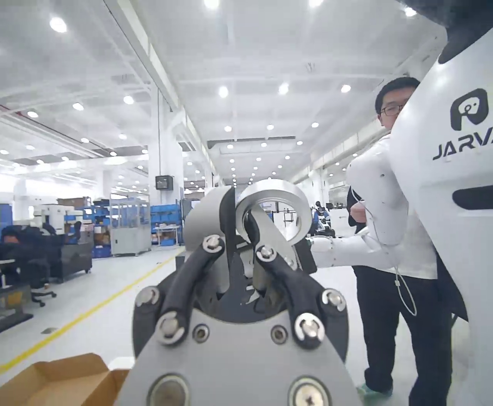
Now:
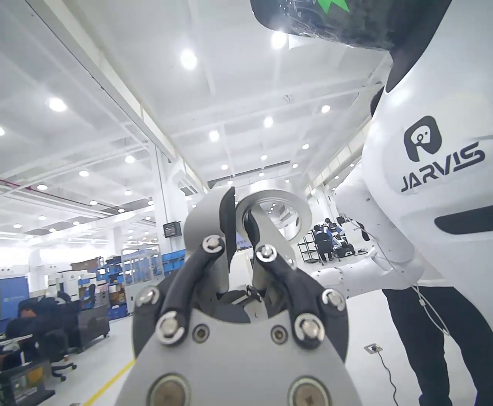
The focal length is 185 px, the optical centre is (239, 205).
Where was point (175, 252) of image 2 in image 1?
[164, 205]
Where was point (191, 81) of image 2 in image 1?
[209, 23]
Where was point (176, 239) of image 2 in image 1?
[167, 193]
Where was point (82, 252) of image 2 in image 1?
[69, 189]
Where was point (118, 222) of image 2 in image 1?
[108, 165]
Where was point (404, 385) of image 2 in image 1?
[353, 354]
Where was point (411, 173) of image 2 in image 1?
[449, 142]
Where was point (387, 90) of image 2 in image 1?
[440, 62]
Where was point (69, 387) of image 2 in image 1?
[47, 313]
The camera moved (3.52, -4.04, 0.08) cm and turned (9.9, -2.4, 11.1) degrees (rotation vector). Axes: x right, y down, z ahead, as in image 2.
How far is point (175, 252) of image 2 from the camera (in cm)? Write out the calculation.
Match in image 1: (164, 205)
Lens distortion: small
With the camera's turn undone = (164, 205) rotated by (-9.9, 2.4, -11.1) degrees = (176, 251)
Parallax in x = 176 - 175 = 1 px, too small to triangulate
Estimated depth: about 661.0 cm
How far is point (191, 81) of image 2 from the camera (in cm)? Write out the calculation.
Match in image 1: (209, 23)
Lens distortion: too large to triangulate
Estimated depth: about 639.2 cm
